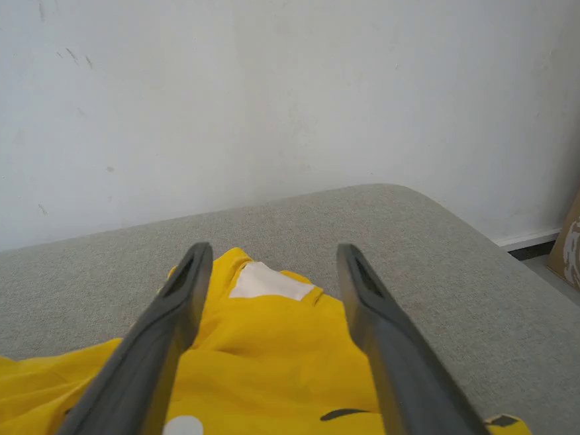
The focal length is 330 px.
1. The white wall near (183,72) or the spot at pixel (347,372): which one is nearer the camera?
spot at pixel (347,372)
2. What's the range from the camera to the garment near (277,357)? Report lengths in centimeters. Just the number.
21.2
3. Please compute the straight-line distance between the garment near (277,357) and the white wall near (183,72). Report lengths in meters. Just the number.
0.390
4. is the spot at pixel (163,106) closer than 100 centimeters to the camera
yep
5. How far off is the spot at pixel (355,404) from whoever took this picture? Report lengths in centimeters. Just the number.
18.9
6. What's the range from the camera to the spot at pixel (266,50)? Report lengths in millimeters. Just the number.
445
